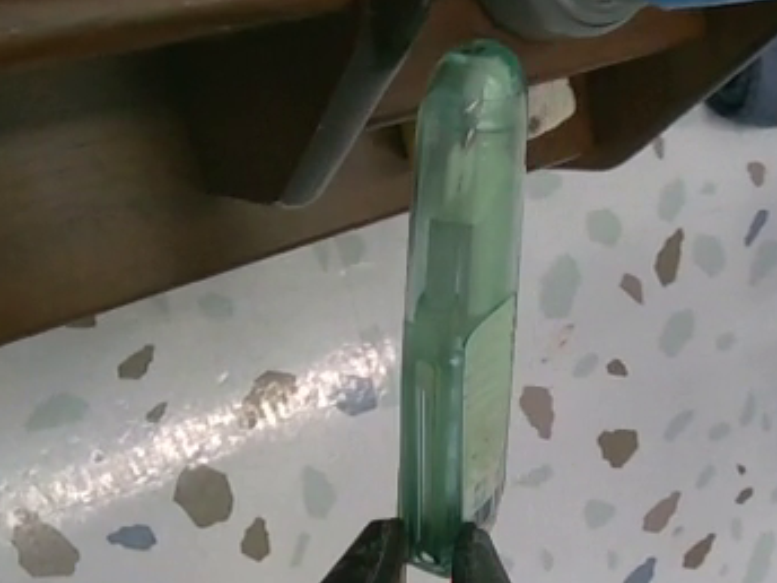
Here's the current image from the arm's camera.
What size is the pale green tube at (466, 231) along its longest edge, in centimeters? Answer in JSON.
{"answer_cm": 7.7}

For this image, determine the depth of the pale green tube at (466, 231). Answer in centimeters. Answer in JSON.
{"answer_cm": 11.3}

